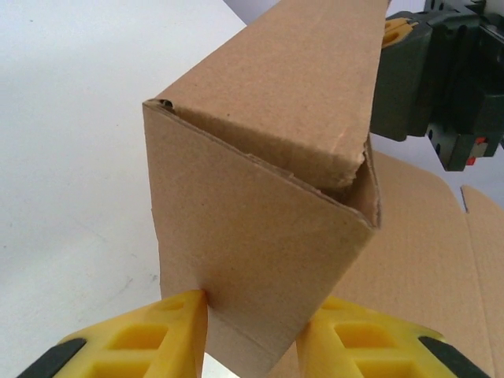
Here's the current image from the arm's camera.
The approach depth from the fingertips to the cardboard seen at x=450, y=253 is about 229 mm.
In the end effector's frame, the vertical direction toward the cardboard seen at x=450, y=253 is down.
